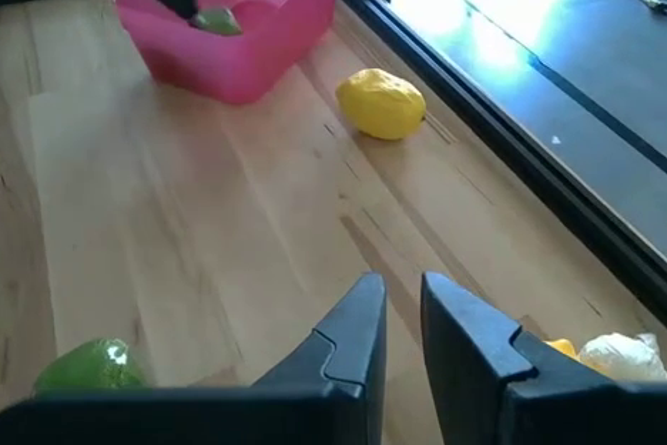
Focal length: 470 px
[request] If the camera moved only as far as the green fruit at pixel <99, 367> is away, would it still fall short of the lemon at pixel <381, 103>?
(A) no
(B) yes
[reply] (B) yes
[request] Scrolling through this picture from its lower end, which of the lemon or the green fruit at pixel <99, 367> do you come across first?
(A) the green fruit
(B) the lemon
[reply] (A) the green fruit
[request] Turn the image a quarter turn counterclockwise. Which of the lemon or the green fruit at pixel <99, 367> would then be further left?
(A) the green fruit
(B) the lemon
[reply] (B) the lemon
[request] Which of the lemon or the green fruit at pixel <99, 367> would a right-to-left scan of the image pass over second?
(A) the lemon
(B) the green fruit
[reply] (B) the green fruit
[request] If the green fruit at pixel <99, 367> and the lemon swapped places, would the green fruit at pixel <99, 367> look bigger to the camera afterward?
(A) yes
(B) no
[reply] (B) no
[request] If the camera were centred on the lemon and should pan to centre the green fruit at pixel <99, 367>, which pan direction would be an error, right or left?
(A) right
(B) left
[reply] (A) right
